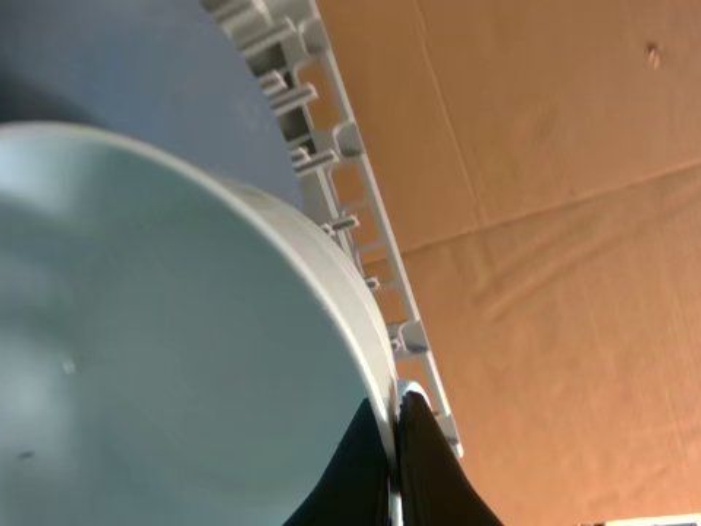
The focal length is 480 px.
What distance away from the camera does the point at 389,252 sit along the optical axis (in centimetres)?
44.2

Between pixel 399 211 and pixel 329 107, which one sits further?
pixel 399 211

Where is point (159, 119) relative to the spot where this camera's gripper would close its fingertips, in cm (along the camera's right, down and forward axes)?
(-8.1, -9.1, 9.7)

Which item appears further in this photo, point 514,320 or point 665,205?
point 514,320

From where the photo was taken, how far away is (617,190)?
1.490 feet

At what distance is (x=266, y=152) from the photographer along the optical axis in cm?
26.8

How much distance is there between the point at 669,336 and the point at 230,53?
0.498 m

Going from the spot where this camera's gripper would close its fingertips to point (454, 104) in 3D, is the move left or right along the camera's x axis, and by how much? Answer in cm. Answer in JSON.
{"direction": "right", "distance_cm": 10.2}

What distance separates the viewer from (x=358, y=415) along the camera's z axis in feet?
0.268

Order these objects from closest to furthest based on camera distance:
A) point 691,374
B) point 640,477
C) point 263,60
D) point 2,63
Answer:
point 2,63 → point 263,60 → point 691,374 → point 640,477

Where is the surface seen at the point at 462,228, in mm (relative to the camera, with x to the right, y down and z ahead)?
(125, -38, 520)

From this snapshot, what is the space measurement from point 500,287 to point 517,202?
0.322ft

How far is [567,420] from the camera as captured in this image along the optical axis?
0.548 metres

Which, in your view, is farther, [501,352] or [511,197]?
[501,352]

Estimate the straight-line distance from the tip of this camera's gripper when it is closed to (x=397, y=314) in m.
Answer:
0.366

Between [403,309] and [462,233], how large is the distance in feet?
0.427

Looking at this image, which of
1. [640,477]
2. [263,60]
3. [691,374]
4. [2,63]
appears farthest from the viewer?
[640,477]

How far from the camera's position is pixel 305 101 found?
0.409 m

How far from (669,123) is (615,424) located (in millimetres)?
336

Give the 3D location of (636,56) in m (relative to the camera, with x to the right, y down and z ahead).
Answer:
(0.262, -0.190, 0.414)

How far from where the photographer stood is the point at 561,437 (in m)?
0.557

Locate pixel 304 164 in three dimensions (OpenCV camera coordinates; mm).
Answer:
(-40, -87, 423)

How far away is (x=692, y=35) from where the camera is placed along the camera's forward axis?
395mm

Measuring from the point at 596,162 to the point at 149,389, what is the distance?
0.452 m

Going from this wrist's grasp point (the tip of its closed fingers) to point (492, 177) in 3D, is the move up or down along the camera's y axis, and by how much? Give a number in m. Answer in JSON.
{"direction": "up", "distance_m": 0.125}

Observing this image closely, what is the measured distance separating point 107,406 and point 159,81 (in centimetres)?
12.7

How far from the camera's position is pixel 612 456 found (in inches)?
21.36
